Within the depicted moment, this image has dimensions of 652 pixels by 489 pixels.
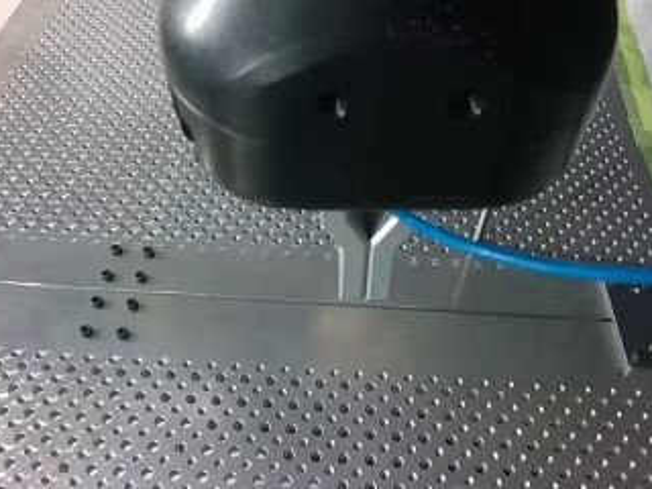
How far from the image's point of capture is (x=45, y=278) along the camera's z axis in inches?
21.76

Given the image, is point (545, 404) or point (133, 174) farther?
point (133, 174)

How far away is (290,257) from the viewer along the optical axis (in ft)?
1.892

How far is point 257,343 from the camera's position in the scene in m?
0.513

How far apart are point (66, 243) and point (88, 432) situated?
0.197 metres

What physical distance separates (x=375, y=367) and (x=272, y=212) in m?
0.198

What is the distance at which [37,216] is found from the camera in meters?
0.602

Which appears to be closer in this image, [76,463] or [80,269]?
[76,463]

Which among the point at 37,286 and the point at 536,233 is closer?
the point at 37,286

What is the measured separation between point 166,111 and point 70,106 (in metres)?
0.110

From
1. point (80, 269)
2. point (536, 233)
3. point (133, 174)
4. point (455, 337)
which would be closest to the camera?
point (455, 337)

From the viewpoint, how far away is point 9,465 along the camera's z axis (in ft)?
1.451

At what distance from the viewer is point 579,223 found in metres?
0.615

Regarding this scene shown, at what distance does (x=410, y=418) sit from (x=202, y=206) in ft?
0.964

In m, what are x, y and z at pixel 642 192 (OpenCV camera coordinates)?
(0.326, -0.053, 0.646)

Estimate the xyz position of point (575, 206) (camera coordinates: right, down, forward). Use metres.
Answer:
(0.251, -0.038, 0.631)

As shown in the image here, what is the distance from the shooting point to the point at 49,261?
1.857 feet

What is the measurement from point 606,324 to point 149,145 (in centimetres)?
48.9

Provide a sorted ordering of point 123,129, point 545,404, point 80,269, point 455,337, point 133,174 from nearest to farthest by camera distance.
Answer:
point 545,404 → point 455,337 → point 80,269 → point 133,174 → point 123,129

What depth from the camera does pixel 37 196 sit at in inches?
24.44

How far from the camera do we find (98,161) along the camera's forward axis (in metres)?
0.657

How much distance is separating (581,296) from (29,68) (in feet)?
2.238

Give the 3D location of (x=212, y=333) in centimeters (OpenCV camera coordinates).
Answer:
(-9.6, 7.5, 51.9)
